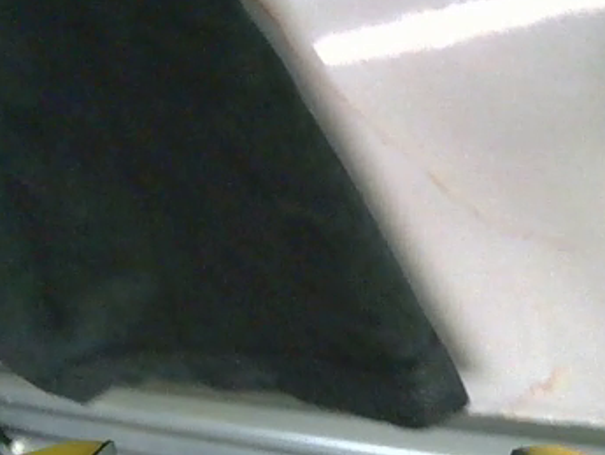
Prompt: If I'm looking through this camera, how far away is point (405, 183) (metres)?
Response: 0.131 m

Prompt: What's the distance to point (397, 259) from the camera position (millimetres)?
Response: 148 mm

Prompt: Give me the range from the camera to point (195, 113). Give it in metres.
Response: 0.133 m

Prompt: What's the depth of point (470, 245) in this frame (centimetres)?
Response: 13.6 cm

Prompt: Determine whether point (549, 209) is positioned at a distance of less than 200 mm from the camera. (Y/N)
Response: Y

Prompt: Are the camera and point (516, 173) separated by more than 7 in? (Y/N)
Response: N

